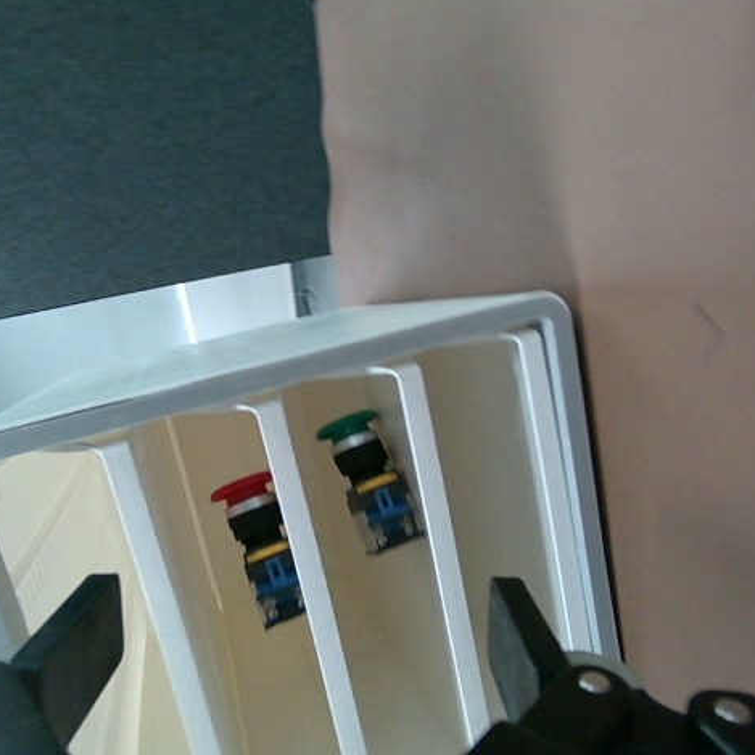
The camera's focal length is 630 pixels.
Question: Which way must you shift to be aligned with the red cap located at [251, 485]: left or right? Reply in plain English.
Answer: Left, as far as I can tell.

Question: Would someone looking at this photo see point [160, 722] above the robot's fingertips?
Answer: No.

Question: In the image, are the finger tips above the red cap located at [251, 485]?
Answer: No.

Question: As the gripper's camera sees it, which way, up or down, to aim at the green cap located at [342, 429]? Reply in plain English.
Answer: I'd say up.

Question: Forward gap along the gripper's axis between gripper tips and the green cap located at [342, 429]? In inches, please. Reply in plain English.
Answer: 8 inches.

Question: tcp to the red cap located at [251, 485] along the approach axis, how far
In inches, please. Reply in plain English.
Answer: I'd say 7 inches.

